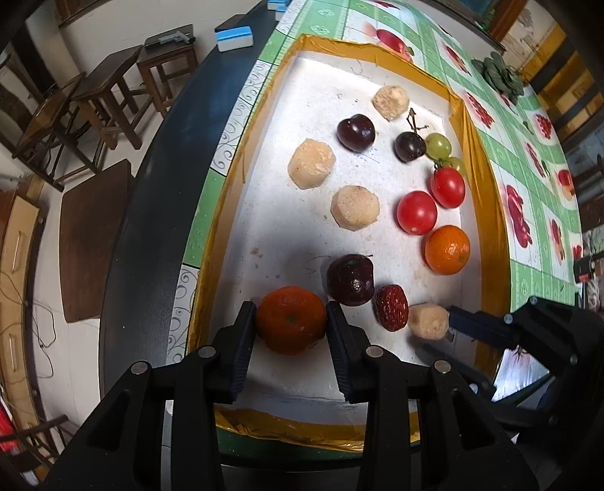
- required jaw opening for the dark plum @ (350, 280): 1.0 inches
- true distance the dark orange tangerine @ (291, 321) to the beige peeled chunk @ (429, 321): 3.6 inches
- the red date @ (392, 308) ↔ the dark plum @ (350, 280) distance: 1.3 inches
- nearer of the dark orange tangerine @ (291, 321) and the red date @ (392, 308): The dark orange tangerine
